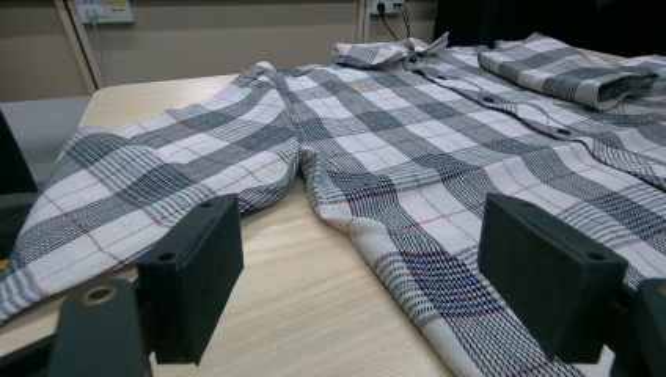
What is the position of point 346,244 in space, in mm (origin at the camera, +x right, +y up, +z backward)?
(8, -30, -188)

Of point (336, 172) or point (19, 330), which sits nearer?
point (19, 330)

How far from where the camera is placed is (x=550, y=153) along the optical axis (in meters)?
0.257

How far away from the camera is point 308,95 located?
1.241 ft

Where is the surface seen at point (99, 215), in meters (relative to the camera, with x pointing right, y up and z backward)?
(-0.135, -0.016, -0.197)

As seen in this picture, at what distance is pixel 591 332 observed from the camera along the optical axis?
0.228 feet

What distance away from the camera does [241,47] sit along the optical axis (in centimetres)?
150.6

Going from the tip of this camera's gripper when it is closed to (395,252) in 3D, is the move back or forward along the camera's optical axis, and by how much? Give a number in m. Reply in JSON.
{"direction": "forward", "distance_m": 0.055}

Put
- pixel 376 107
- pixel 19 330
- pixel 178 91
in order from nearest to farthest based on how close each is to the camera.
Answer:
pixel 19 330
pixel 376 107
pixel 178 91

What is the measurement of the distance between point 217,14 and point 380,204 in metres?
1.487

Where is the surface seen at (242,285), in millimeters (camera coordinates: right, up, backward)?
(-43, -46, -164)

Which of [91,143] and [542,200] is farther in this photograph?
[91,143]

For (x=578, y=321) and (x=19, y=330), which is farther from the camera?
(x=19, y=330)

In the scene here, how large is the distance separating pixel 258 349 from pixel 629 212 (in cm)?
22.8

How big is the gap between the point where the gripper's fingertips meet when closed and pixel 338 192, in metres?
0.097

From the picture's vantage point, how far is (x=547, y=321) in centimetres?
7.6

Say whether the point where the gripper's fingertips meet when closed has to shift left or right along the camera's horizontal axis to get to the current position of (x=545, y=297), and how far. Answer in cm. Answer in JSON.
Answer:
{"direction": "right", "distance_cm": 3.9}

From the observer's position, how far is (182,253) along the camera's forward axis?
6.6cm

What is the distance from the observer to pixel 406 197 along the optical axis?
21.9 cm

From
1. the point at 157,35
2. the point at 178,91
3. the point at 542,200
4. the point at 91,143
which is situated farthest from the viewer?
the point at 157,35

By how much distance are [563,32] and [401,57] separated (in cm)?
119.5

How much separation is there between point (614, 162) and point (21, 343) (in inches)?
14.17

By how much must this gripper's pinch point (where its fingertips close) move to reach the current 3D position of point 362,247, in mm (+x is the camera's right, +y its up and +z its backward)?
(6, -23, -65)

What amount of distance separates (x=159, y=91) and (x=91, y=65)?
1249mm

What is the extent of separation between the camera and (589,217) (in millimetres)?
203

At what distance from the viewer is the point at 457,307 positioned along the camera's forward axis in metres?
0.150

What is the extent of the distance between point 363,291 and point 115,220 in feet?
0.474
